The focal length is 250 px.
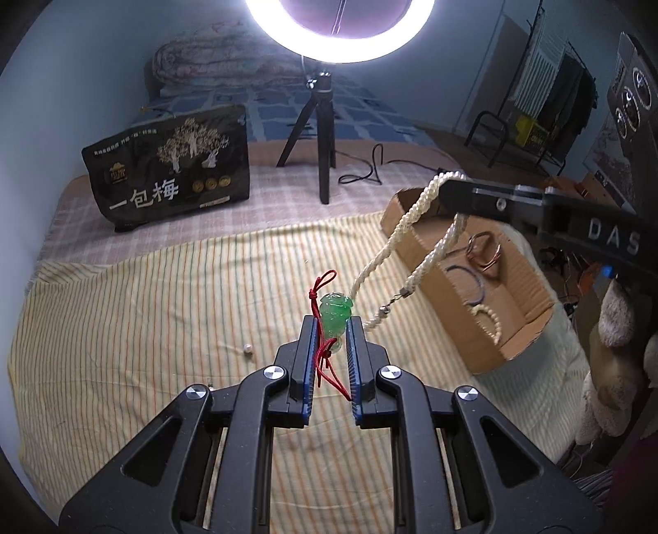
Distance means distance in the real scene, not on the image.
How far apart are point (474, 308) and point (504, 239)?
0.134 meters

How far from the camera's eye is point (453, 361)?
258 mm

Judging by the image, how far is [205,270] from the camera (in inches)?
10.91

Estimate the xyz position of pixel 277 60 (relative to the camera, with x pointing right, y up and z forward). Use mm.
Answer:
(-212, 812, 781)

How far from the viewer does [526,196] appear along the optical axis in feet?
0.264

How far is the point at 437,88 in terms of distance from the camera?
1.522 m

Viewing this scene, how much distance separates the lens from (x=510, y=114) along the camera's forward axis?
1664 millimetres

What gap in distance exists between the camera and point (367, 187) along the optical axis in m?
0.444

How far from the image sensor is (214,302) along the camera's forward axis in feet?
0.845

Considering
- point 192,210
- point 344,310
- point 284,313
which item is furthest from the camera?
point 192,210

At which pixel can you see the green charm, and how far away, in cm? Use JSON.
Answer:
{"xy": [336, 318], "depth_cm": 12.4}

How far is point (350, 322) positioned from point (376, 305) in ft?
0.607

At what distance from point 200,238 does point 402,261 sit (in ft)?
0.907

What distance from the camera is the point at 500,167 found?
1631mm

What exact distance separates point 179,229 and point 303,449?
312mm

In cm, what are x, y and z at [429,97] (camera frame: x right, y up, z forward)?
(78.4, 127.2, 158.8)

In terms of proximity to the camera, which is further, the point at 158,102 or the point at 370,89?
the point at 370,89

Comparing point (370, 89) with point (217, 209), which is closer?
point (217, 209)
